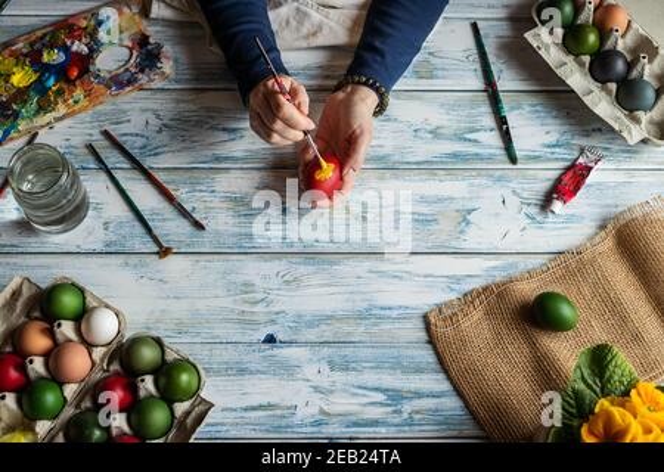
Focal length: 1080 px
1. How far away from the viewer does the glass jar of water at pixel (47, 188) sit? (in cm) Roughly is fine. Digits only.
125
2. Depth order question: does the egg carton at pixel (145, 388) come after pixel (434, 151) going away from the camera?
No
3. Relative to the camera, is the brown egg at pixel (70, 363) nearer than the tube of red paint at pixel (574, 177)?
Yes
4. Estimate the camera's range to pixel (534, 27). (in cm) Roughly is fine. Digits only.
146
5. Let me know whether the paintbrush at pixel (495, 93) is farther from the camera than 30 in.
Yes
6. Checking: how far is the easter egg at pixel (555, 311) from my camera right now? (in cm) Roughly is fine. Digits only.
124
